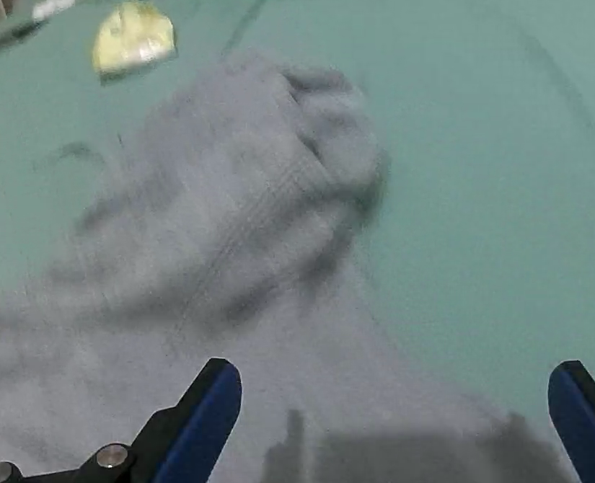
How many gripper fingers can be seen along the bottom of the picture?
Two gripper fingers can be seen.

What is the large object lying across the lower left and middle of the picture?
A piece of grey cloth

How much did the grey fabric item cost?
The photo can't tell us what the grey fabric item cost.

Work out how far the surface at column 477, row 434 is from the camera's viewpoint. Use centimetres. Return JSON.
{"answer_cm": 17.5}

